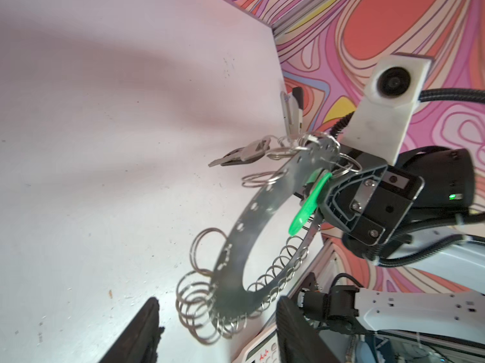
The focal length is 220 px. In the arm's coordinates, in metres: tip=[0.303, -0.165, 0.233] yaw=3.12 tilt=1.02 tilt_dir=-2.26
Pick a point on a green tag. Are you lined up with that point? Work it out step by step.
Green tag: pixel (307, 204)
Where the gripper would land if lowered straight down: (80, 274)
Error right in the picture ≈ 0.064 m
Error up in the picture ≈ 0.050 m
Picture right, in the arm's axes = (cos(yaw), sin(yaw)) = (cos(3.12), sin(3.12)) = (-1.000, 0.022)
Picture up, in the arm's axes = (-sin(yaw), cos(yaw)) = (-0.022, -1.000)
Move = error right × picture right + error up × picture up = 0.064 × (-1.000, 0.022) + 0.050 × (-0.022, -1.000) = (-0.065, -0.049) m
New position = tip + move = (0.303, -0.165) + (-0.065, -0.049) = (0.238, -0.214) m
Length of the move = √((-0.065)² + (-0.049)²) = 0.081 m
Lined up (within 0.02 m)? 0.081 ≥ 0.02, so no
